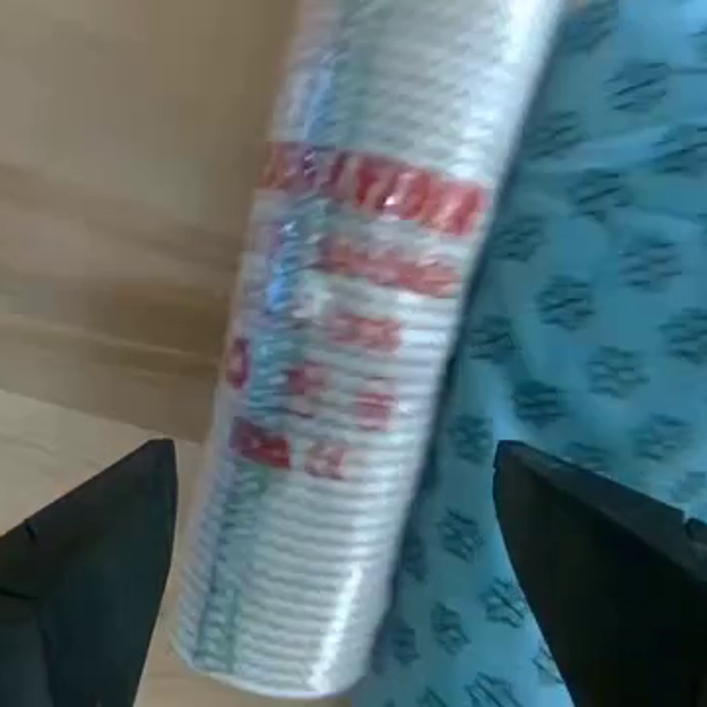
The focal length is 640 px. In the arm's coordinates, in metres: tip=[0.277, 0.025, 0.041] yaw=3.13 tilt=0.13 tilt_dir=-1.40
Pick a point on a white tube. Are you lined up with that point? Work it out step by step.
White tube: at (372, 317)
Going straight down, the gripper lands at: (343, 437)
Error right in the image ≈ 0.005 m
Error up in the image ≈ 0.023 m
Image right, in the arm's axes = (cos(yaw), sin(yaw)) = (cos(3.13), sin(3.13)) = (-1.000, 0.012)
Image up, in the arm's axes = (-sin(yaw), cos(yaw)) = (-0.012, -1.000)
Move = error right × image right + error up × image up = 0.005 × (-1.000, 0.012) + 0.023 × (-0.012, -1.000) = (-0.005, -0.023) m
Target = tip + move = (0.277, 0.025) + (-0.005, -0.023) = (0.272, 0.002) m
Length of the move = √((-0.005)² + (-0.023)²) = 0.024 m
Lined up (within 0.02 m)? 0.024 ≥ 0.02, so no
